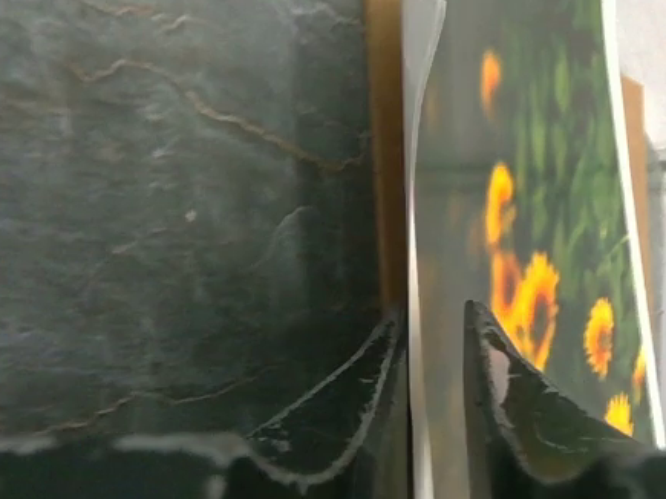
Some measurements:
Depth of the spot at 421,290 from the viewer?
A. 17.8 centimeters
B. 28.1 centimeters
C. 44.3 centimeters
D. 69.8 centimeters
A. 17.8 centimeters
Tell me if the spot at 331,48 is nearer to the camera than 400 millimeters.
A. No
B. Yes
B. Yes
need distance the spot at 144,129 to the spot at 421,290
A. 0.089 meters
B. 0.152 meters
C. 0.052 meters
A. 0.089 meters
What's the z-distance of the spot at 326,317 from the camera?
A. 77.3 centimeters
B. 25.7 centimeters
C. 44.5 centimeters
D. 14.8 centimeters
D. 14.8 centimeters
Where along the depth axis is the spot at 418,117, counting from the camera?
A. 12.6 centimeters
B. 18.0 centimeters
B. 18.0 centimeters
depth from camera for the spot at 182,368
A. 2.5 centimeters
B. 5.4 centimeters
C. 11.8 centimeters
C. 11.8 centimeters
